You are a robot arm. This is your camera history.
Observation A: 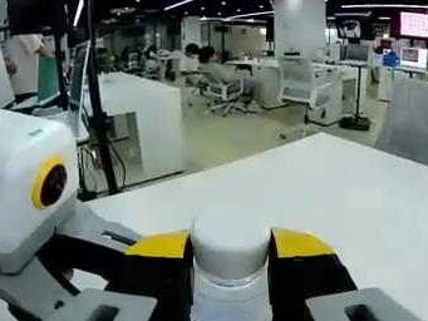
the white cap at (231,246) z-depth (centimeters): 9.7
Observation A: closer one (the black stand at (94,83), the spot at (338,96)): black stand at (94,83)
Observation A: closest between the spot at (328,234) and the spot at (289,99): spot at (328,234)
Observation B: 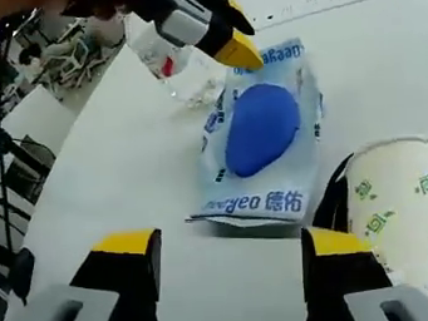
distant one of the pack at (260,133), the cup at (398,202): pack
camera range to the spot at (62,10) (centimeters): 15.6
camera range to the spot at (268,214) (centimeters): 20.4
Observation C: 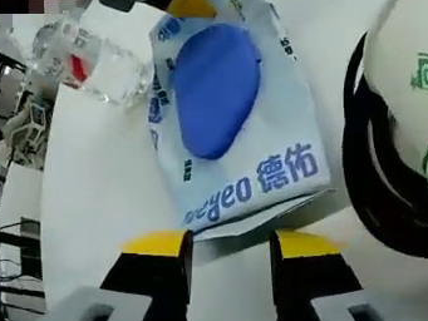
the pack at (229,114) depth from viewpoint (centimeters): 16.7
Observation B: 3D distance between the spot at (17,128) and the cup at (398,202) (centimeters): 214.0
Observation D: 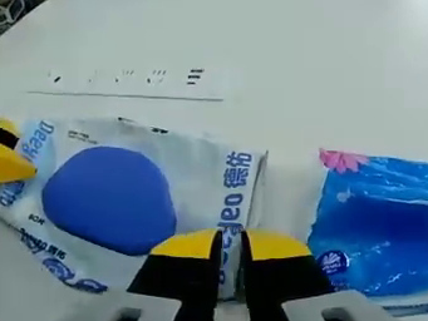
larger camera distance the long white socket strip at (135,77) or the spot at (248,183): long white socket strip at (135,77)
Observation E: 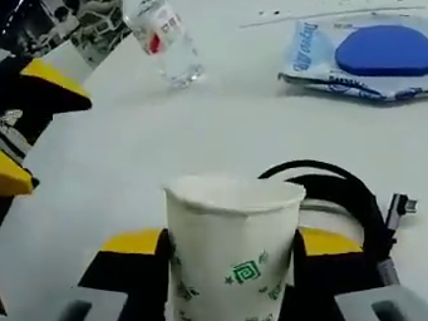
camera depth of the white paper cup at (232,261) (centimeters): 9.5
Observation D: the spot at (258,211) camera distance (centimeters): 16.9
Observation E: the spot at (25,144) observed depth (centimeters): 147.6
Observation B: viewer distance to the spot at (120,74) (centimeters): 62.9
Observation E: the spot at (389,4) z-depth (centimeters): 26.7
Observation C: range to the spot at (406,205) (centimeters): 9.5
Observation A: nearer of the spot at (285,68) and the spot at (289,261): spot at (289,261)
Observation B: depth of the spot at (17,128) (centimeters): 157.6
